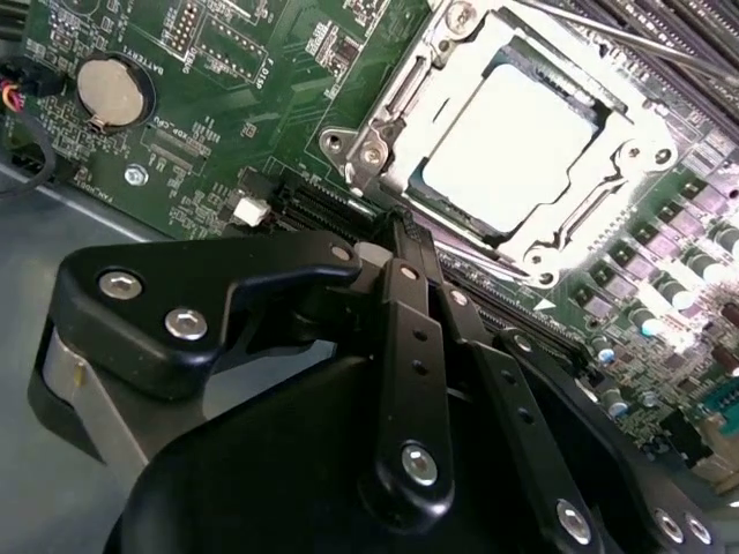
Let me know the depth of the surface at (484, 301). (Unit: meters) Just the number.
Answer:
0.180
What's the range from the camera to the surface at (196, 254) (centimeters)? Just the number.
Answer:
9.1
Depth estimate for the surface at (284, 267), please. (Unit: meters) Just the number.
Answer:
0.101
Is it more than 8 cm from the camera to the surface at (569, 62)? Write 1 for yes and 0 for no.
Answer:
1
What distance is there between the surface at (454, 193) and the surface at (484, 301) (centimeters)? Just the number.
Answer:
5.0
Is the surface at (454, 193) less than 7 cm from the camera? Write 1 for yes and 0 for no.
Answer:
0
